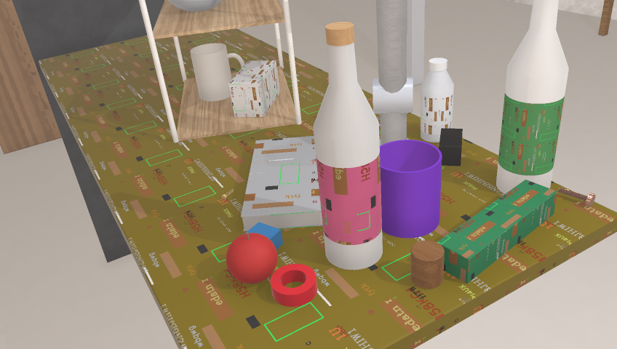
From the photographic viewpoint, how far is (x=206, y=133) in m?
1.067

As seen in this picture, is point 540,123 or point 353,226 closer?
point 353,226

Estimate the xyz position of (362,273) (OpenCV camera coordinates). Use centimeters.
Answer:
(6.8, 12.5, 68.2)

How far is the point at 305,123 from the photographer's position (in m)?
1.078

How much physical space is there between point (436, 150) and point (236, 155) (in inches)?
15.61

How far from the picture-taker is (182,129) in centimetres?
109.2

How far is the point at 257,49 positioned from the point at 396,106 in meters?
0.796

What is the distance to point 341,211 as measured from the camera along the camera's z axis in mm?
646

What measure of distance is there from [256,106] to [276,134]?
8.9 cm

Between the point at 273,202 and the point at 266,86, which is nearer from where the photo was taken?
the point at 273,202

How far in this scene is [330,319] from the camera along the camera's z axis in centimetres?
62.0

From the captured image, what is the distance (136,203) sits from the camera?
87.7 centimetres

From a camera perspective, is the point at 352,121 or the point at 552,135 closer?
the point at 352,121

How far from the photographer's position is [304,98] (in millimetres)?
1188

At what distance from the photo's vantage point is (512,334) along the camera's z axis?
1.564m

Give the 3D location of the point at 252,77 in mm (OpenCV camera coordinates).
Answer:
(-113, -196, 1097)

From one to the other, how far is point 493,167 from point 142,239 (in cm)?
55.5
